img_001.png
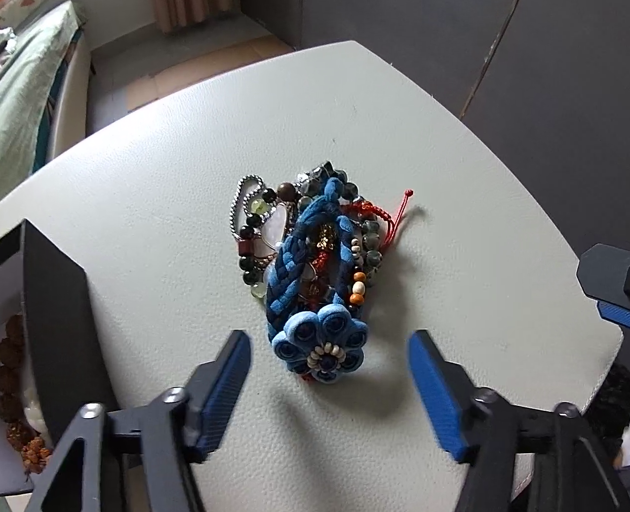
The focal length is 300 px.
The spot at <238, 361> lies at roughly 0.10 m from the camera.
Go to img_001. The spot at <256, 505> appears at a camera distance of 0.10 m.
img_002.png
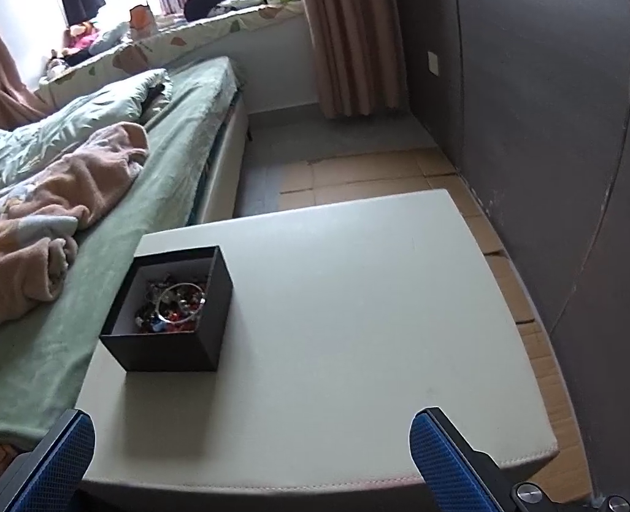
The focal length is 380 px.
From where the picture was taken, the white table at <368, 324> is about 0.35 m away.
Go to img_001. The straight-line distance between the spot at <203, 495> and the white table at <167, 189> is 0.17 m.
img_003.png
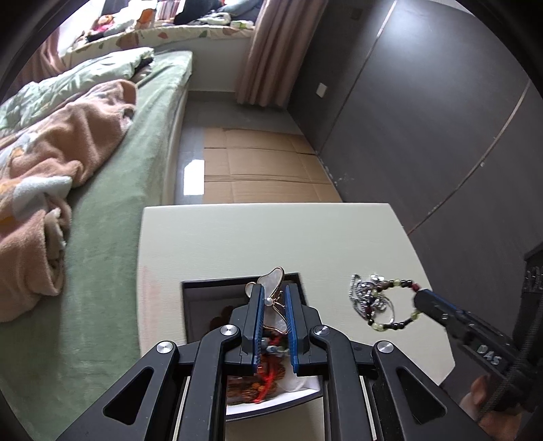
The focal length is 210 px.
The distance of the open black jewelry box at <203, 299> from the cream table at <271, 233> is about 0.13 m.
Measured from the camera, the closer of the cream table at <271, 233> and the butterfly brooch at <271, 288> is the butterfly brooch.
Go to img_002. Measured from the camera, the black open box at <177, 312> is 0.36 m away.
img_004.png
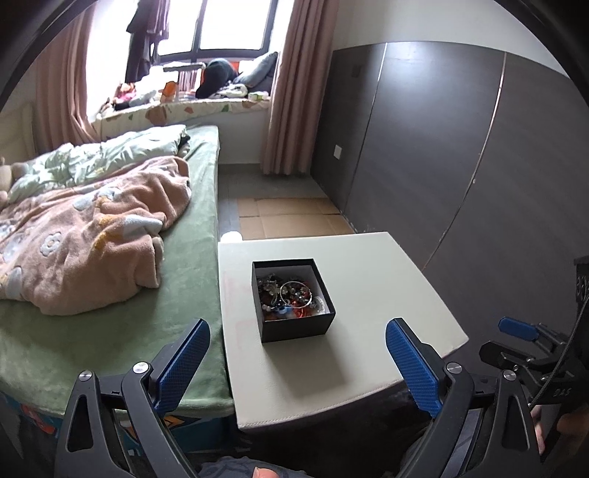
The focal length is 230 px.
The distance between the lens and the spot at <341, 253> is 0.50 m.
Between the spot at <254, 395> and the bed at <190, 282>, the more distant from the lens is the bed at <190, 282>.
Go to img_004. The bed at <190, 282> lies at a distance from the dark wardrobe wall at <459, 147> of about 0.93 m.
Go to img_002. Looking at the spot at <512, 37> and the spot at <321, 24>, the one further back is the spot at <321, 24>.
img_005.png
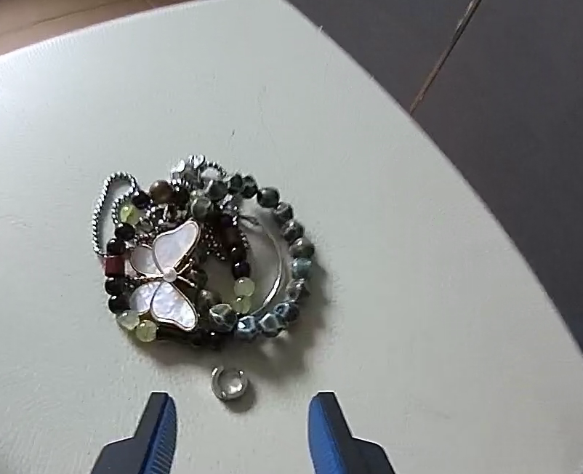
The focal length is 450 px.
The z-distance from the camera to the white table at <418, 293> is 0.19 m.
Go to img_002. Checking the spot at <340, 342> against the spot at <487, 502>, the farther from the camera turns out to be the spot at <340, 342>.
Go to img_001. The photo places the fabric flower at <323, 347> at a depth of 0.11 m.
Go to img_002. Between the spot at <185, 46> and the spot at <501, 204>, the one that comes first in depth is the spot at <501, 204>.
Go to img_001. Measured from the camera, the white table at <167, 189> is 0.17 m away.
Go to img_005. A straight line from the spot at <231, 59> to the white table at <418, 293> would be 0.17 m long.
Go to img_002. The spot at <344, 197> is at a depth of 1.32 m.
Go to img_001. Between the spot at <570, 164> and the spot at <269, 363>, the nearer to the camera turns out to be the spot at <269, 363>.
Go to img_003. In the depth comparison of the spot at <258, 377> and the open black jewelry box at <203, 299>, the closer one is the spot at <258, 377>.
